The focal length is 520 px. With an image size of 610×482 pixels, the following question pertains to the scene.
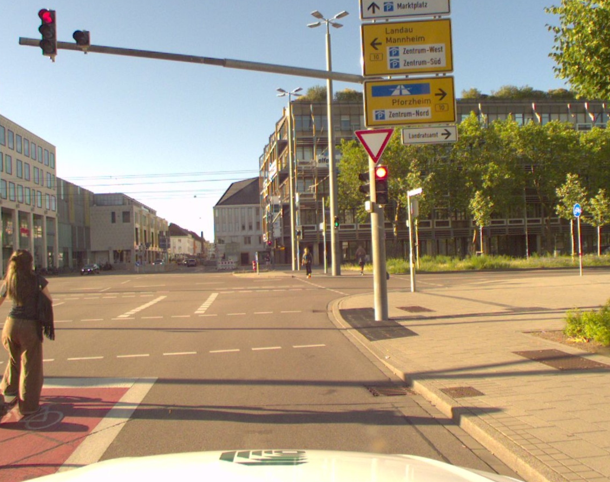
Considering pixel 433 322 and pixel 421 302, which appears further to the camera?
pixel 421 302

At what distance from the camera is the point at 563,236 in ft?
240

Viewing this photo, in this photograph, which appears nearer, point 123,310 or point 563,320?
point 563,320

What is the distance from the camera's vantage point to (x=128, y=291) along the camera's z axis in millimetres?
21394

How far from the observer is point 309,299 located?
16.5 metres

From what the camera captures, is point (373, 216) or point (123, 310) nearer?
point (123, 310)

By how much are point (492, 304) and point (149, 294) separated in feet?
40.6

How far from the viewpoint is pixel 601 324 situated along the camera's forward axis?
25.5ft

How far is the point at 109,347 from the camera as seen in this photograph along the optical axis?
335 inches

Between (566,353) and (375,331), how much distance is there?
336cm

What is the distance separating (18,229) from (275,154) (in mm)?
36823

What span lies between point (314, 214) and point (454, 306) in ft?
180

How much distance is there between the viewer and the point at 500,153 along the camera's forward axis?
64.2 meters

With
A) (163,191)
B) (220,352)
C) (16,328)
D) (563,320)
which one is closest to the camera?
(16,328)

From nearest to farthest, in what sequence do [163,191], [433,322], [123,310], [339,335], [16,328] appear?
1. [16,328]
2. [339,335]
3. [433,322]
4. [123,310]
5. [163,191]

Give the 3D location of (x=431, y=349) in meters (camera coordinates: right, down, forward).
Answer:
(1.81, 1.56, 7.82)

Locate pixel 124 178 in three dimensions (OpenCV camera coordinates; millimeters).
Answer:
(-11740, -3990, 32996)

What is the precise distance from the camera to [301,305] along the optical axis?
47.8ft

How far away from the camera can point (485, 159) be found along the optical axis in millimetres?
59880

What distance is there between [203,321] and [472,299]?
756 cm

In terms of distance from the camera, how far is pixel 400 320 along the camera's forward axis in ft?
36.6

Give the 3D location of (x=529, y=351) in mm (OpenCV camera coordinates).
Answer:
(2980, 1480, 7372)

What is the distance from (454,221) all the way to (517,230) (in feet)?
26.5
